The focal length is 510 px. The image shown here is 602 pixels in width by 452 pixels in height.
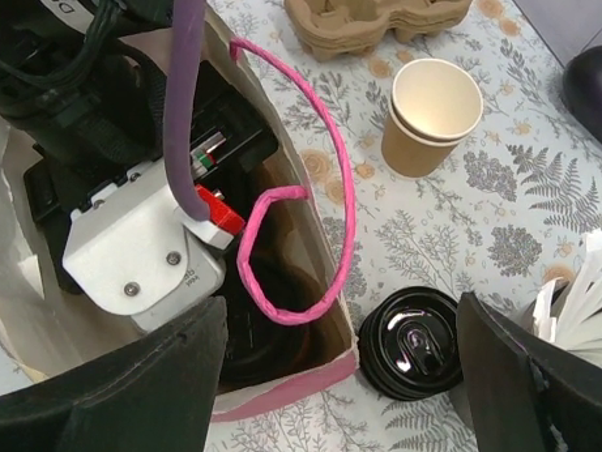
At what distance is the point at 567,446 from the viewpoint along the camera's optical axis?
0.237 feet

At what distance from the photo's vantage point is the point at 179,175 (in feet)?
0.566

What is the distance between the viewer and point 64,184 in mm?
257

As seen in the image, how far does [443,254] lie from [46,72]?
40.1 cm

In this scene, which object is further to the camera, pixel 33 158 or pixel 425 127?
pixel 425 127

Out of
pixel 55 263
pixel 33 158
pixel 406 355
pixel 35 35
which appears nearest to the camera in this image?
pixel 35 35

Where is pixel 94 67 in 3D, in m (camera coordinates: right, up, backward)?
(-0.083, 0.064, -0.217)

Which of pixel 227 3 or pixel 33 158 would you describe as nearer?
pixel 33 158

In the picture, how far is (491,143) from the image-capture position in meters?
0.580

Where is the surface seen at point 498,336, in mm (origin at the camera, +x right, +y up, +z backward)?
(43, -24, -107)

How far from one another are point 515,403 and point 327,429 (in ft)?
1.213

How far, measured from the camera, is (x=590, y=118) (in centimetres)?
57.8

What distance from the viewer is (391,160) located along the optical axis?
526 mm

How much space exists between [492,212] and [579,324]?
205 mm

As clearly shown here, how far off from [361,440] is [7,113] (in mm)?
359

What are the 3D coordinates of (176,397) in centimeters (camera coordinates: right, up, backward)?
(-2.6, -3.6, -10.9)

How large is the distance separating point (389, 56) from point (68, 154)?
0.464 metres

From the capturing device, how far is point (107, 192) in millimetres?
235

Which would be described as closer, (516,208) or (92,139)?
(92,139)

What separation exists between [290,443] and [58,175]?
289mm

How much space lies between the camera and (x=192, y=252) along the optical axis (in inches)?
8.03

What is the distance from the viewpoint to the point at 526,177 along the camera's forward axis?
56.5 cm

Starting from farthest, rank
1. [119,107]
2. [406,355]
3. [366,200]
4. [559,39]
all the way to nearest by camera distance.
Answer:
[559,39] → [366,200] → [406,355] → [119,107]
